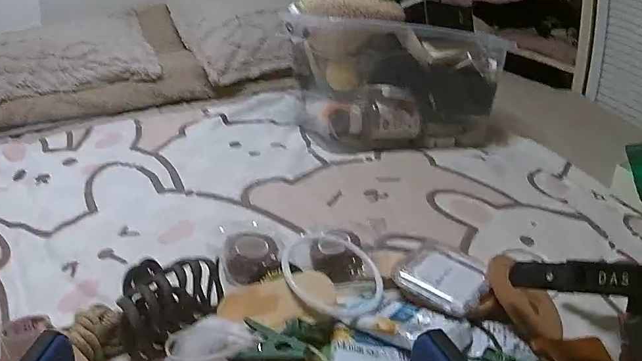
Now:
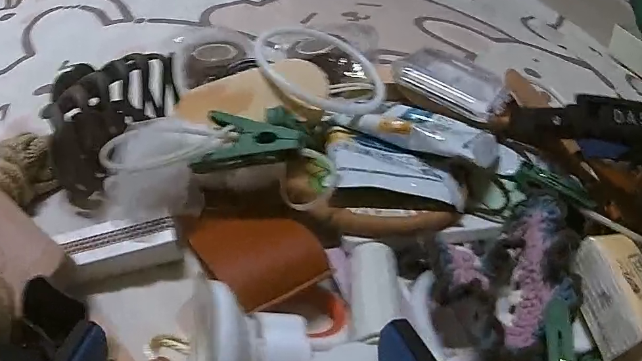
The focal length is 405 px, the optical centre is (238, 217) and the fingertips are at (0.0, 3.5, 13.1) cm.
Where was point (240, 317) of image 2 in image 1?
out of view
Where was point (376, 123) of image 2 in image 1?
[370, 324]
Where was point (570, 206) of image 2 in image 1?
out of view
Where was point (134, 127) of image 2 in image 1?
[190, 324]
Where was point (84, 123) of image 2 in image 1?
[149, 310]
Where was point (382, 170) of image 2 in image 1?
out of view
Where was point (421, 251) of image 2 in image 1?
out of view
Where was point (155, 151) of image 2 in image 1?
[205, 349]
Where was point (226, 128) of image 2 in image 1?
[256, 333]
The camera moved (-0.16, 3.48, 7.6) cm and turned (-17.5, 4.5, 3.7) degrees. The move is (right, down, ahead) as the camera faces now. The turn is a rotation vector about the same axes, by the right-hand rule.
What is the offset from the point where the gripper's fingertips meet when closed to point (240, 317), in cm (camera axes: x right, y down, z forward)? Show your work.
In image 1: out of view, so can't triangulate
Estimated depth ≈ 12.0 cm
Right of the camera = (x − centre x) × depth ÷ focal length = (240 − 238) × 12.0 ÷ 405 = 0.1 cm
Down from the camera = (y − centre y) × depth ÷ focal length = (317 − 217) × 12.0 ÷ 405 = 3.0 cm
Offset = (right, down, depth) − fingertips = (0.1, 3.0, 12.0) − (0.0, 3.5, 13.1) = (0.1, -0.5, -1.1) cm
Would closing now pinch that exact spot? yes
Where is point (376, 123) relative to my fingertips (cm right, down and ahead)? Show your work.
In image 1: (370, 324)
Lens distortion: too large to triangulate
Estimated depth ≈ 20.1 cm
Right of the camera ≈ 7.2 cm
Down from the camera ≈ -5.0 cm
Offset = (right, down, depth) − fingertips = (7.2, -5.0, 20.1) − (0.0, 3.5, 13.1) = (7.2, -8.5, 7.0) cm
Would closing now pinch that exact spot? no
